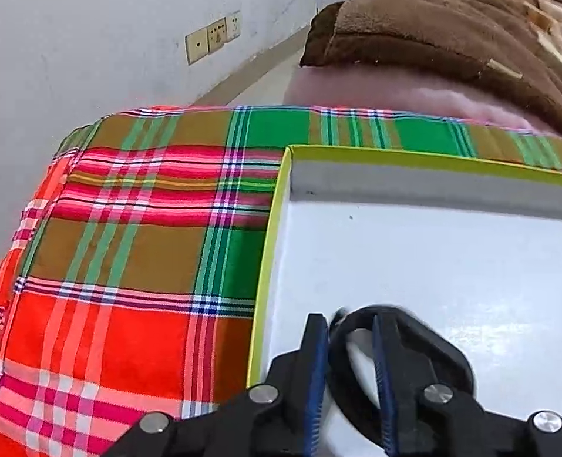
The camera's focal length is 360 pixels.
[request] Answer this for the image: the spot at [557, 307] closer to the camera than the spot at [513, 44]?
[reply] Yep
[request] The spot at [67, 322] is how far from the camera?
[reply] 16.2 cm
[request] From the camera's point of view, which is nearer: the spot at [405, 321] or the spot at [419, 399]?
[reply] The spot at [419, 399]
